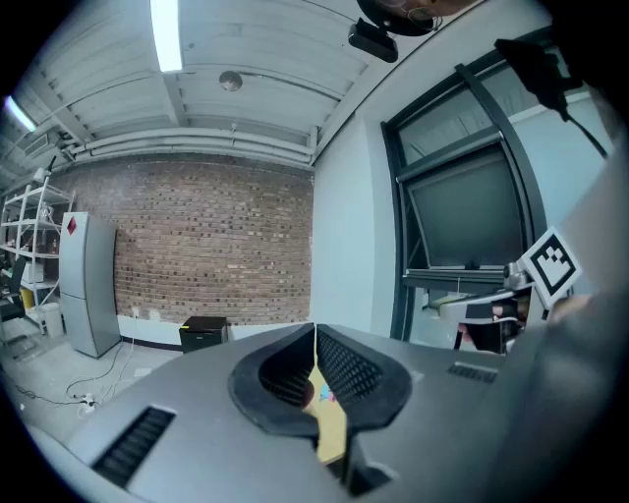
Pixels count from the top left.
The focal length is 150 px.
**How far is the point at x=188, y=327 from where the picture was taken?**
About 112.3 cm

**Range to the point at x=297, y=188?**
About 206.2 cm

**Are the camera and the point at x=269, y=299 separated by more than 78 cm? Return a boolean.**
True

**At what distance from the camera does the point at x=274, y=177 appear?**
About 194.1 cm

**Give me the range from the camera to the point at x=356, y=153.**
About 124.4 cm

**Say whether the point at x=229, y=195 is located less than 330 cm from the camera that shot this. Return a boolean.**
True

